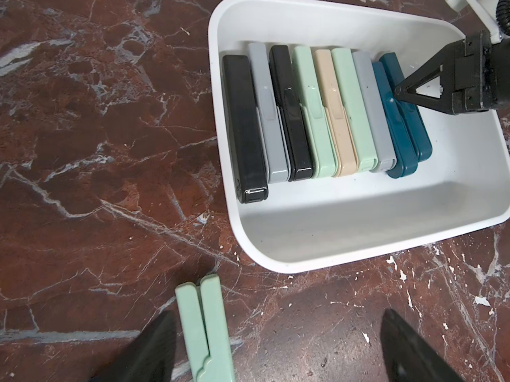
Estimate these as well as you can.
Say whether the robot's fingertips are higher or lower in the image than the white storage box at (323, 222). lower
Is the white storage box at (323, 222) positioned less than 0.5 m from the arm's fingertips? yes
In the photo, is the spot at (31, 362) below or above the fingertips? below
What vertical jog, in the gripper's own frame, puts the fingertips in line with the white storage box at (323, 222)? down by 0.096 m
